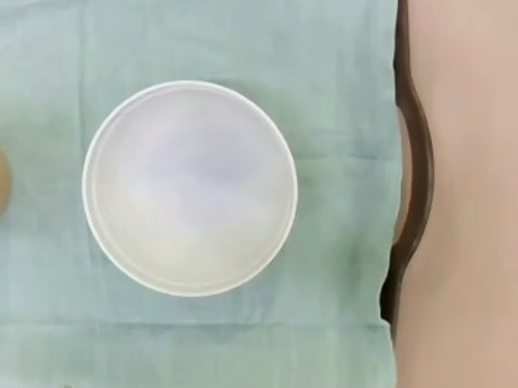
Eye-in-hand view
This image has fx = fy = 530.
(1) What's the grasp width for the white bowl, in m? Digits only.
Solution: 0.115
(2) Find the distance between the white bowl and the camera. Report lengths in m. Digits only.
Solution: 0.313
